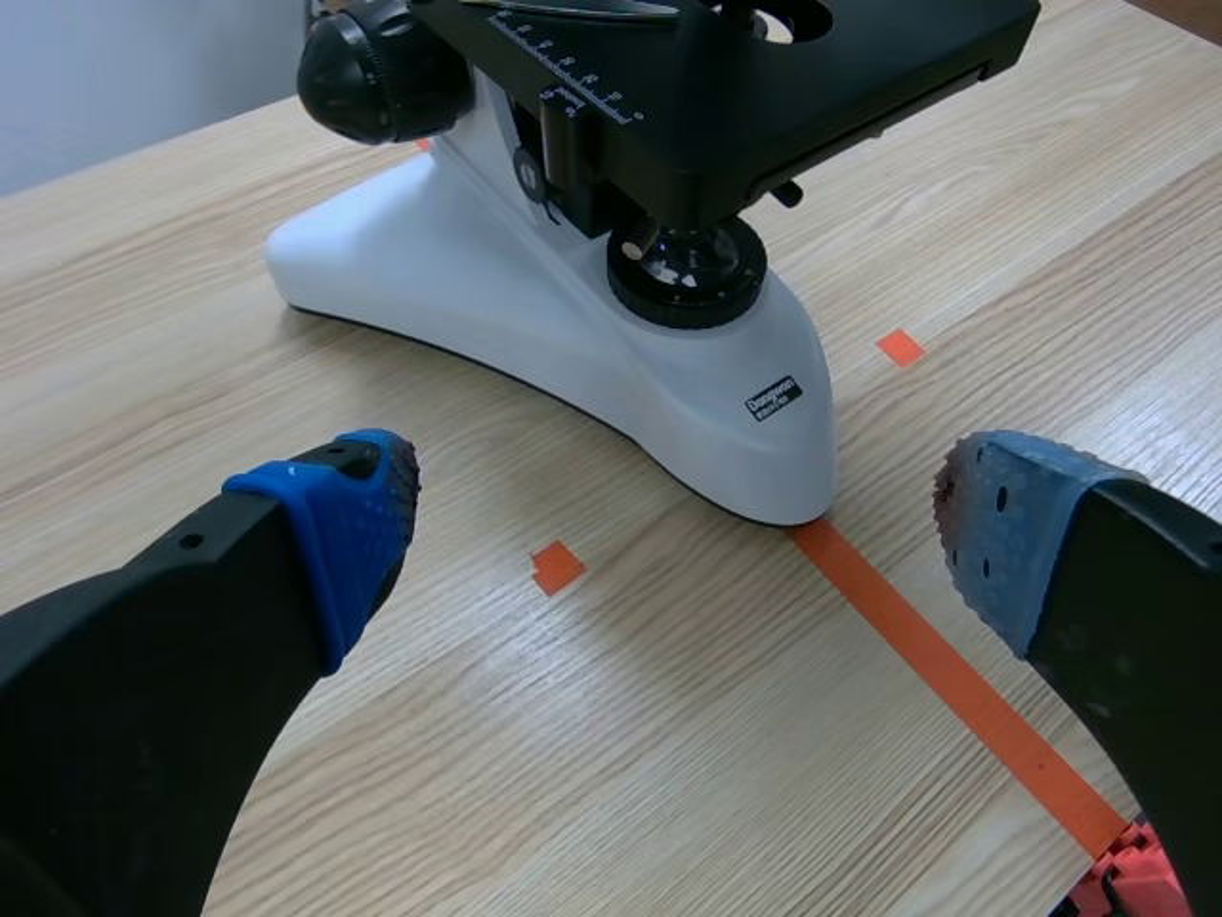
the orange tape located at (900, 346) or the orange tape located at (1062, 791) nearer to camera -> The orange tape located at (1062, 791).
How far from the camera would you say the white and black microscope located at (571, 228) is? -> Around 0.312 m.
